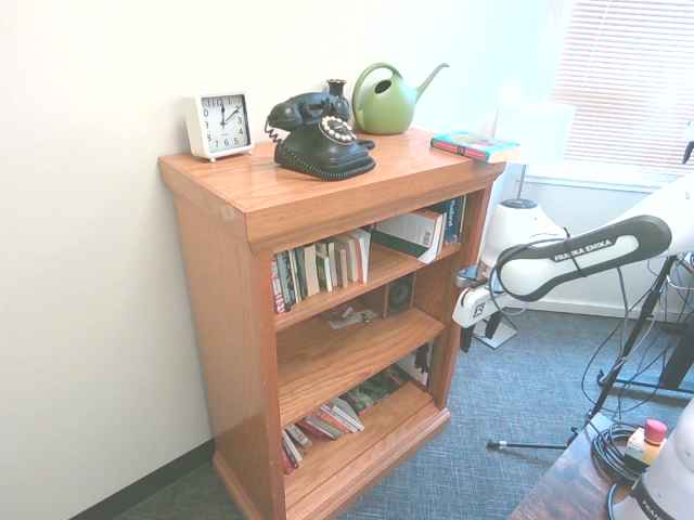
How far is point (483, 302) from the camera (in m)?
0.88
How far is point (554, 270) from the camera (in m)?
0.68
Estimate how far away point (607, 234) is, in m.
0.62
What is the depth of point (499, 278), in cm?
75.0
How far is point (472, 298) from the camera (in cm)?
85.0
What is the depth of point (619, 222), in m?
0.62
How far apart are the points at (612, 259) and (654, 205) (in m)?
0.09
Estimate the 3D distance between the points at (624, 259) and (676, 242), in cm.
6.4
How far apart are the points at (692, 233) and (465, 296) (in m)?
0.37
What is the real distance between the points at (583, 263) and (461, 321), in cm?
27.7
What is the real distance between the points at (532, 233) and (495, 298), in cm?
17.3
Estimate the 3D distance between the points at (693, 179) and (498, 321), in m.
0.48
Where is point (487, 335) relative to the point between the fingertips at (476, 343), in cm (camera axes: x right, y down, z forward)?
3.1, -1.6, 2.0
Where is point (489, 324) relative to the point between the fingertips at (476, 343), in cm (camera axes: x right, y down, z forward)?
3.2, -4.3, 0.6
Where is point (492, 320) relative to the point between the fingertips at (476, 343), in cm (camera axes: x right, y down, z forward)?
3.5, -5.5, -0.4
